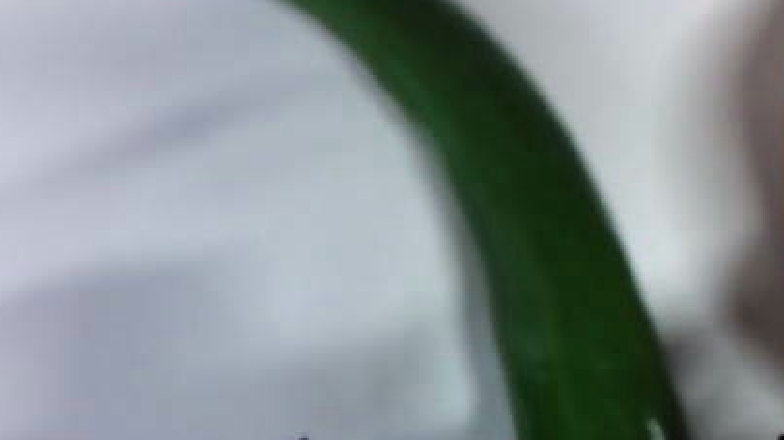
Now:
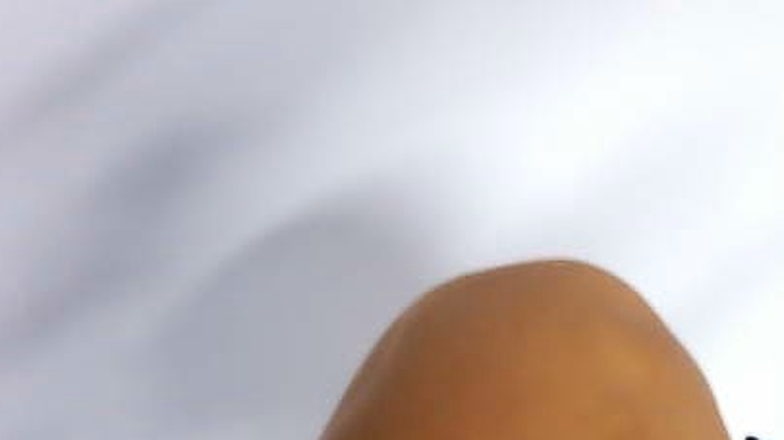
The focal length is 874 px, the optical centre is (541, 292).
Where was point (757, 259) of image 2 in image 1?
out of view
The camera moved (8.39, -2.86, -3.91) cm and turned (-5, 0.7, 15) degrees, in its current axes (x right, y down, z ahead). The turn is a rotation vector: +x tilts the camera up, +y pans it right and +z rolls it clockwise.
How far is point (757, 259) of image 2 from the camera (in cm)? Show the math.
Same point in image 1: out of view, so can't triangulate
Estimated depth ≈ 21.9 cm
